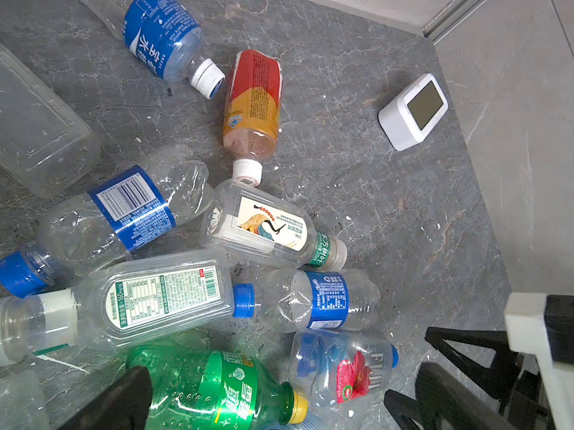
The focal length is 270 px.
If the robot shifts sideways to the camera's right, does it go toward or away from the white-label bottle seen at x=144, y=299? Away from
With scissors working up from the picture's bottom, which of the green bottle seen at x=218, y=397 or the white-label bottle seen at x=144, y=299 do they reach first? The green bottle
If the gripper moved right, as seen from its wrist camera, would that carry it toward the white-label bottle seen at x=144, y=299? No
